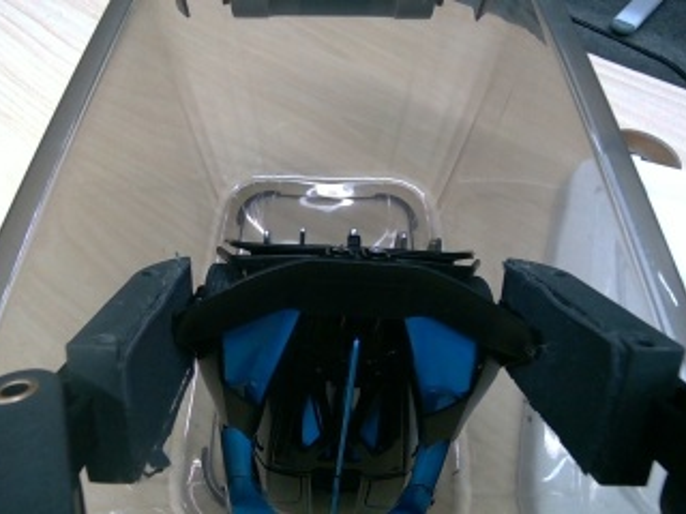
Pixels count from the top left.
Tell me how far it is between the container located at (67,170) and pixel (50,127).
1.5 cm
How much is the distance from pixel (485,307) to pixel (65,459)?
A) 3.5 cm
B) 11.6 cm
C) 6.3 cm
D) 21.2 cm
C)
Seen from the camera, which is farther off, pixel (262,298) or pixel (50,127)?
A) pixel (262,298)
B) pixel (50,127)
B)
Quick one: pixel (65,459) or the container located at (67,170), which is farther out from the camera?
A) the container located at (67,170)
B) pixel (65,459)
A)
